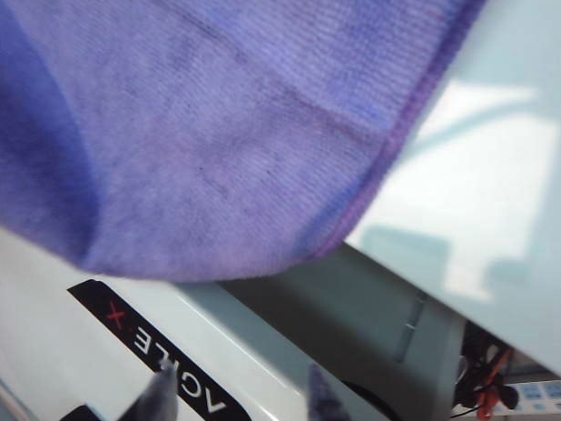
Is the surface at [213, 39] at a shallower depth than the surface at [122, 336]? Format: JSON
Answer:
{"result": true}
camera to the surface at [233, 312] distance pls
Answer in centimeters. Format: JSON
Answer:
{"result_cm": 19.6}
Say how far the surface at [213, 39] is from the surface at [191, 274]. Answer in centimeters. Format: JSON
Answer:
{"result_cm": 9.8}
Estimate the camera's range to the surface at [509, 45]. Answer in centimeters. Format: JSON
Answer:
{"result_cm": 10.1}
